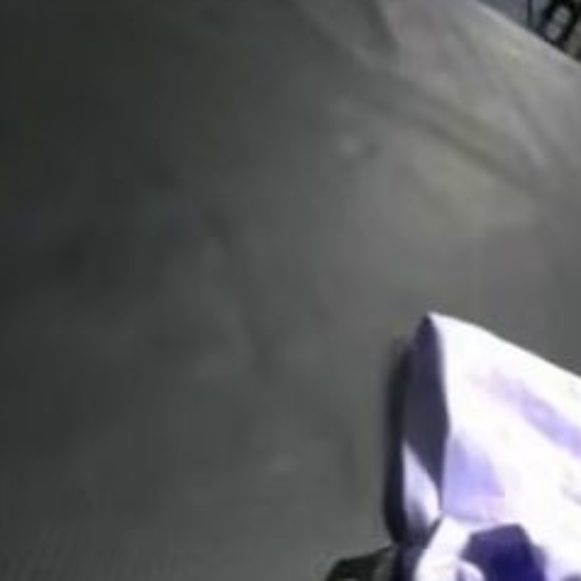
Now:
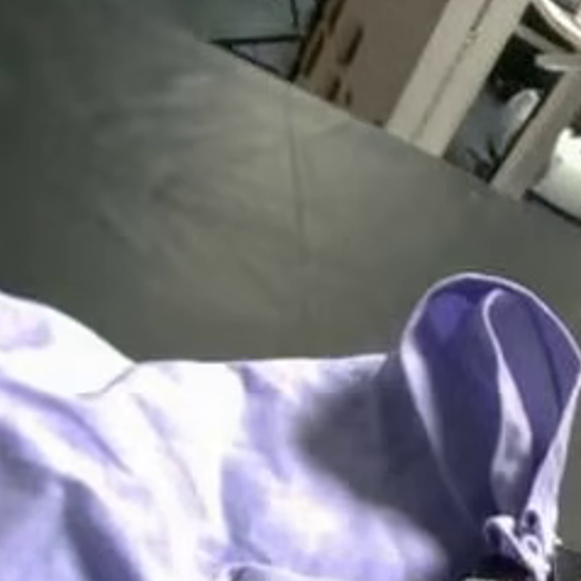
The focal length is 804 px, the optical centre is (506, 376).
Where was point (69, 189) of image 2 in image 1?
out of view
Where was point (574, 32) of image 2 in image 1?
out of view
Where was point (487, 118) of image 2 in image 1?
out of view
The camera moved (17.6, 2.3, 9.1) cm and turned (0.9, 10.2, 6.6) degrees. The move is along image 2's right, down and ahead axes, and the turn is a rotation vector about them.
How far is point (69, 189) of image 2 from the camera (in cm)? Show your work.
Match in image 1: out of view, so can't triangulate
Depth by eye ≈ 34.9 cm
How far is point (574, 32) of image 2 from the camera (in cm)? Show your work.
Match in image 1: out of view, so can't triangulate
Depth by eye ≈ 129.8 cm
